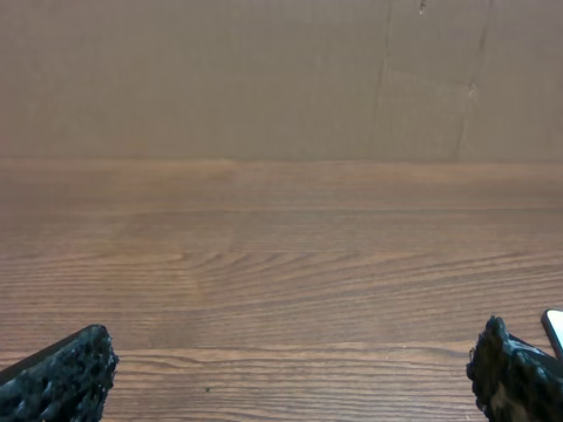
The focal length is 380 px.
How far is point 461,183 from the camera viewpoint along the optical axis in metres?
0.559

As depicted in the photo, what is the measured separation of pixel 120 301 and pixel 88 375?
283mm

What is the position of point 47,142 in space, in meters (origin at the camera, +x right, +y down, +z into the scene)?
(-0.371, -0.109, 0.619)

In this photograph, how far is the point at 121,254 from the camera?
1.337 feet

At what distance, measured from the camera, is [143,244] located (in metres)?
0.424

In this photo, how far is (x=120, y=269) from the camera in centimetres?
38.6

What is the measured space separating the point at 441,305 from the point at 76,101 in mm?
577

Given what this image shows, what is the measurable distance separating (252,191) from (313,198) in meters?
0.085

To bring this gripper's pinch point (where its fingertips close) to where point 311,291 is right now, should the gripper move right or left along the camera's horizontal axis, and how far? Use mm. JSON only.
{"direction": "right", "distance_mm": 25}

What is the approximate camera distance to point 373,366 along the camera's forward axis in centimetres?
28.6

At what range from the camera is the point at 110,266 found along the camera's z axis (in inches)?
15.36

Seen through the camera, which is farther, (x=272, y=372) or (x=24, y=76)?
(x=24, y=76)

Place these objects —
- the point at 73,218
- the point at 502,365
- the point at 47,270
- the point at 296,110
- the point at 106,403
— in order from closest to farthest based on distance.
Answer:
the point at 502,365
the point at 106,403
the point at 47,270
the point at 73,218
the point at 296,110

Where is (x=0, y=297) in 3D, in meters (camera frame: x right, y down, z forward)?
(-0.253, 0.078, 0.353)

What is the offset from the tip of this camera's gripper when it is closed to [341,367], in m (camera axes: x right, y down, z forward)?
(0.042, 0.085, 0.191)

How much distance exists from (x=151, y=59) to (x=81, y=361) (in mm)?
557

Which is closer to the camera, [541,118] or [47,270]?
[47,270]

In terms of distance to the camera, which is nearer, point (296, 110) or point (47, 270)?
point (47, 270)

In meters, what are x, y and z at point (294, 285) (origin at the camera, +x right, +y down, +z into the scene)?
(0.013, 0.072, 0.366)

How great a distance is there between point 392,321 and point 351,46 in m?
0.403

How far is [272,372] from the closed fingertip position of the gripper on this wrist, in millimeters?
207

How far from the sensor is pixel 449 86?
0.574 metres

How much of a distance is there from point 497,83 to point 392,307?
43.8 centimetres

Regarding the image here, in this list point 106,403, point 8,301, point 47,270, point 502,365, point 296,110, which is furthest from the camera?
point 296,110

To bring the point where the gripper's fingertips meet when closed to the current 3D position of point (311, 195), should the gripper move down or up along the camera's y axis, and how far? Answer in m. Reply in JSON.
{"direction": "up", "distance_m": 0.056}

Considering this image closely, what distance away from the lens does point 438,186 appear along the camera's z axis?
54.7cm

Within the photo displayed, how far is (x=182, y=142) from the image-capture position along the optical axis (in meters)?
0.618
